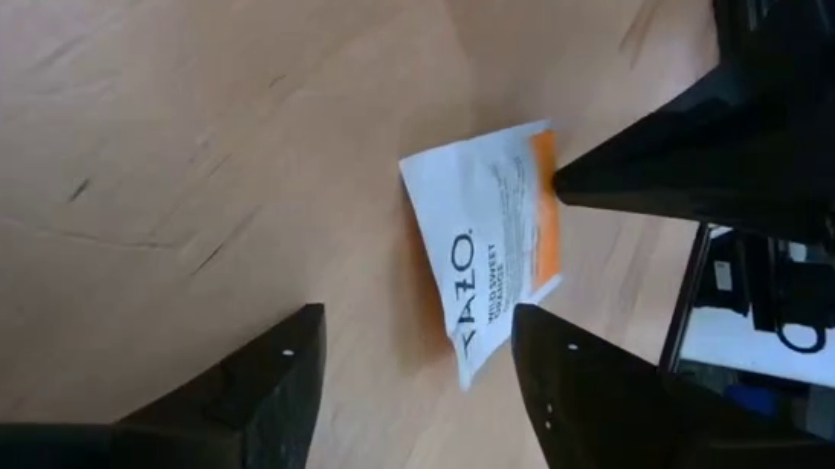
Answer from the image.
the sachet seen at (484, 240) side relative to gripper (left/right) = right
estimated depth of the sachet seen at (484, 240) = 0.14m
